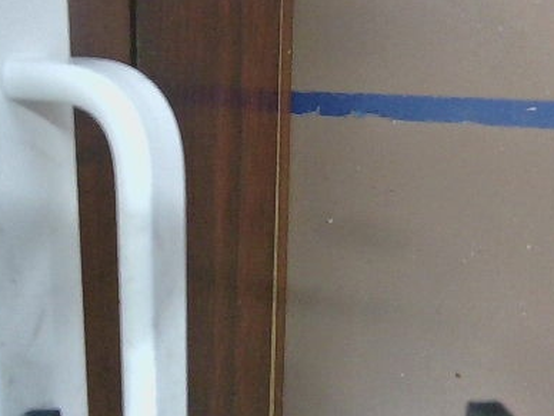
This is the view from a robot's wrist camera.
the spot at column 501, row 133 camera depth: 24.4 cm
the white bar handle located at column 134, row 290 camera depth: 11.9 cm
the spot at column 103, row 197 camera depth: 15.1 cm
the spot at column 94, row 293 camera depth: 15.3 cm
